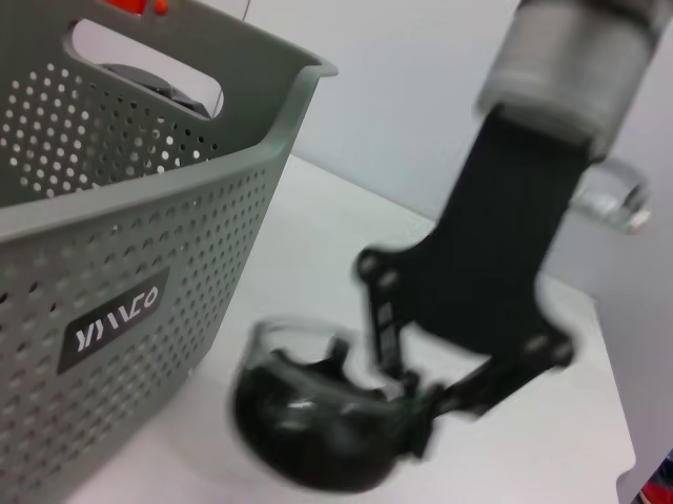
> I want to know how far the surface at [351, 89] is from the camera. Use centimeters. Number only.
82.4
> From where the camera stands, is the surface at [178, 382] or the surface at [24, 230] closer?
surface at [24, 230]
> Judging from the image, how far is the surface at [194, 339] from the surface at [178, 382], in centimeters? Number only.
2.7
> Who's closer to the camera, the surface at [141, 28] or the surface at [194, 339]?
surface at [194, 339]
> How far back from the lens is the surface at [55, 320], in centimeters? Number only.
19.1
